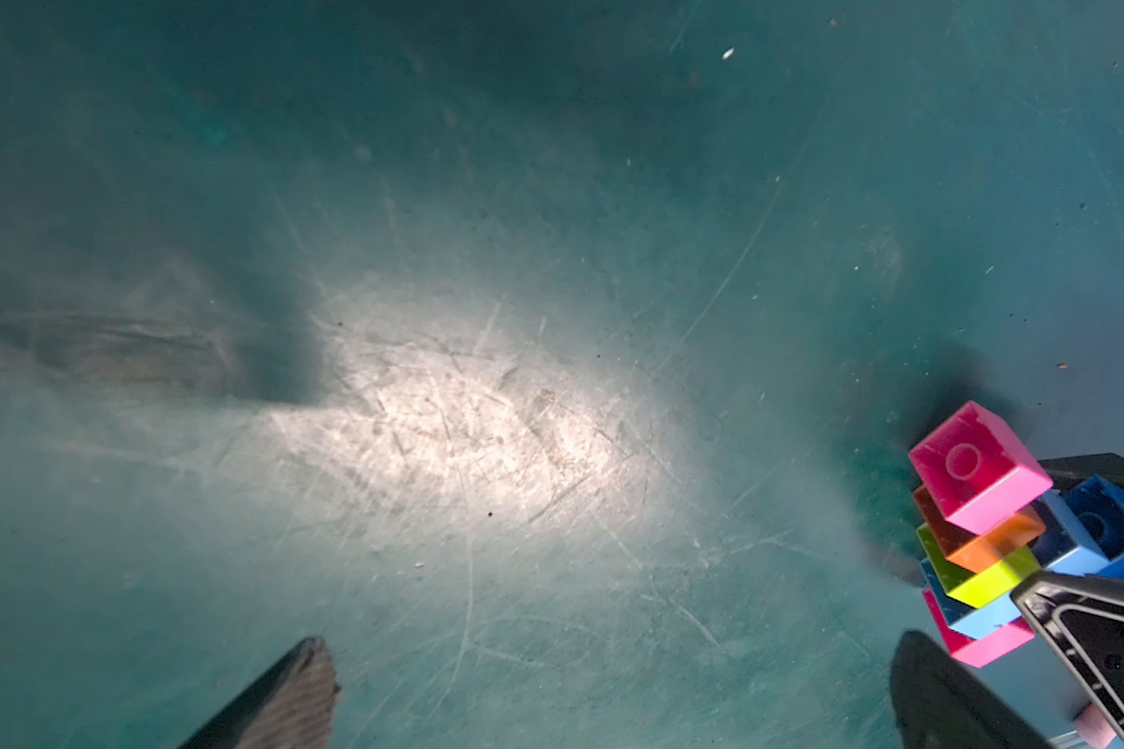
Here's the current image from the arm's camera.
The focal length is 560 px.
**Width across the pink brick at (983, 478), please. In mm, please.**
roughly 36 millimeters

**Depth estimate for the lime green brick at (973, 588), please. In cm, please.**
roughly 21.6 centimeters

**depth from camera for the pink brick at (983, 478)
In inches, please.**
roughly 7.7 inches

